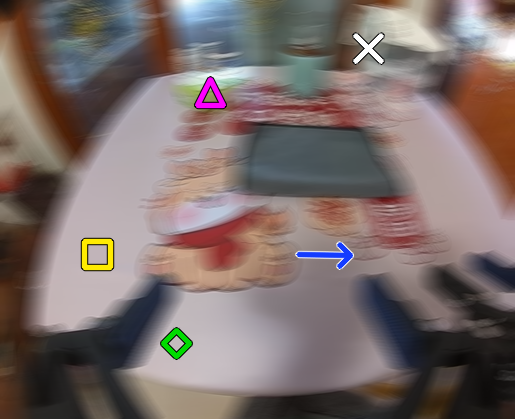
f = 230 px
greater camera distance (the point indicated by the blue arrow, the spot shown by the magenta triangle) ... spot shown by the magenta triangle
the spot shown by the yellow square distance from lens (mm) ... 317
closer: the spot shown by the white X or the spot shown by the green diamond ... spot shown by the green diamond
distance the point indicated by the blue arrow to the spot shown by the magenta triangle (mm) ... 445
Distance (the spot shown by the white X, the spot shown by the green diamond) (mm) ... 831
